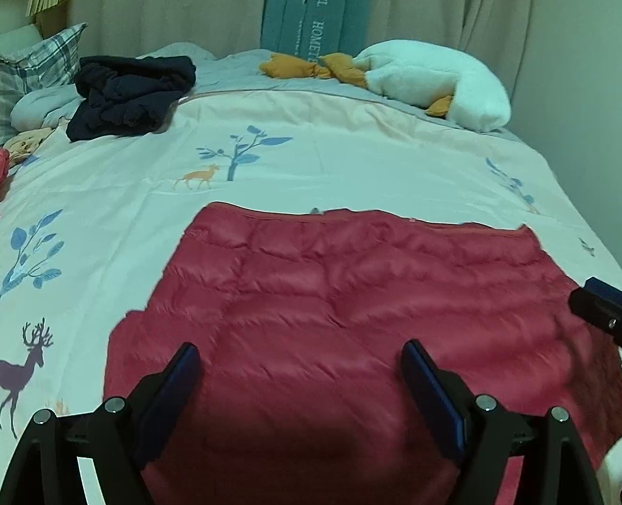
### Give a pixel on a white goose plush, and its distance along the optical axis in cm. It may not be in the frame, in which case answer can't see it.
(437, 78), 63.0 cm

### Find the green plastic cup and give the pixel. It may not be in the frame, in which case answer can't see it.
can't see it

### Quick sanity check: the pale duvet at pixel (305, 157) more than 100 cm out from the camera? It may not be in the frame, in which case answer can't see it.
No

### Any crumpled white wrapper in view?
No

